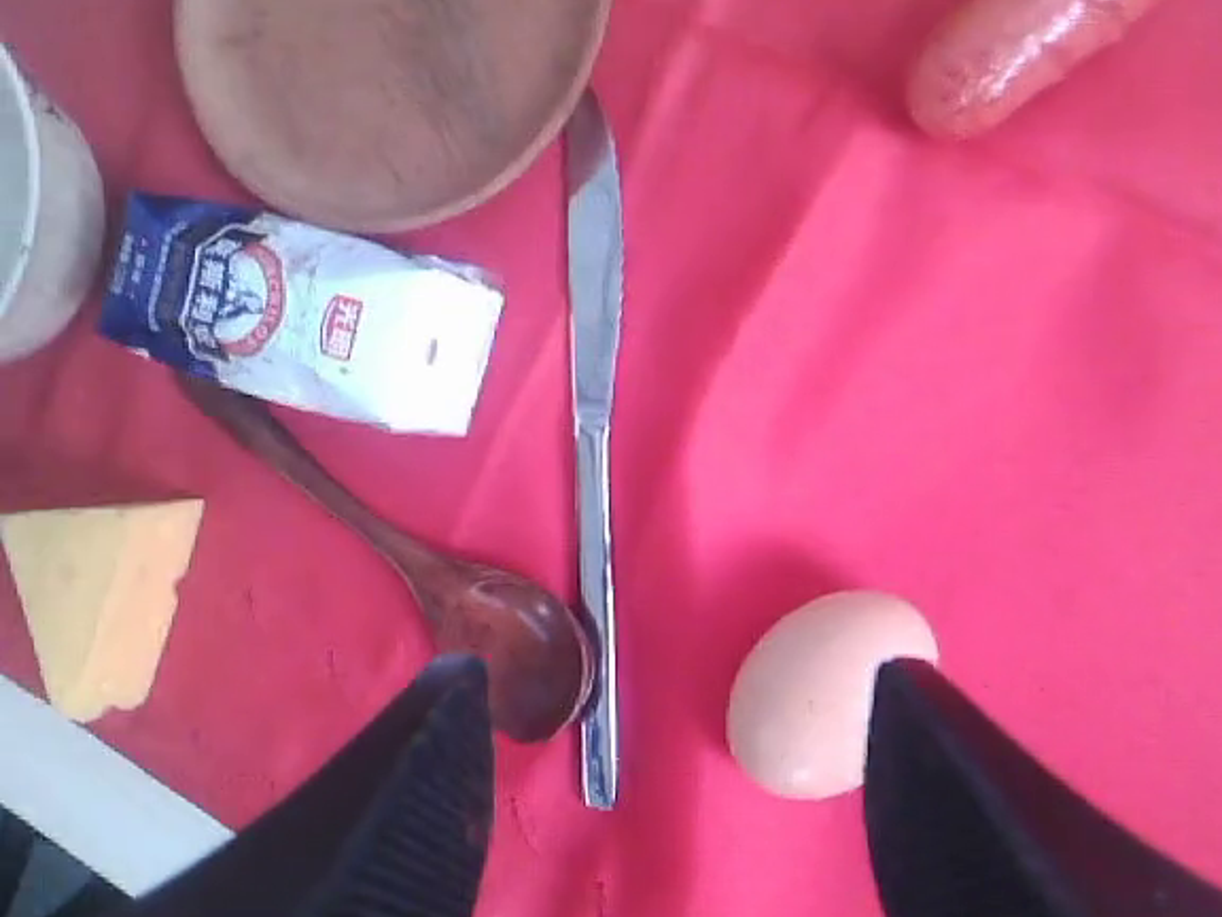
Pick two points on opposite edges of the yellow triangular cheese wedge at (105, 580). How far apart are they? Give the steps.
Actual size ≈ 6.5 cm
Endpoints: (100, 508), (116, 705)
Size in pixels = √((116 - 100)² + (705 - 508)²) = 198 px
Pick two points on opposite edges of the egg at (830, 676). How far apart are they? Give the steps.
Actual size ≈ 5.5 cm
Endpoints: (762, 787), (883, 592)
Size in pixels = √((883 - 762)² + (787 - 592)²) = 229 px
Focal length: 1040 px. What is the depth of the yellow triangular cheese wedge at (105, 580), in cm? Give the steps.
Distance = focal length × actual size / size in pixels = 1040 × 6.5 / 198 = 34.1 cm
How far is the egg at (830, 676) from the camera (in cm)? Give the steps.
Distance = focal length × actual size / size in pixels = 1040 × 5.5 / 229 = 25.0 cm
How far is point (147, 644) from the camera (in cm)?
33.7
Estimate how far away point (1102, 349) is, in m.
0.26
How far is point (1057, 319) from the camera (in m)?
0.26
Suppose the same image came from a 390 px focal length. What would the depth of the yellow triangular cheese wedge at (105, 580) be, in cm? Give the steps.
Distance = focal length × actual size / size in pixels = 390 × 6.5 / 198 = 12.8 cm
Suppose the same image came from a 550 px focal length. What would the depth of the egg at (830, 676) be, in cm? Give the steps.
Distance = focal length × actual size / size in pixels = 550 × 5.5 / 229 = 13.2 cm
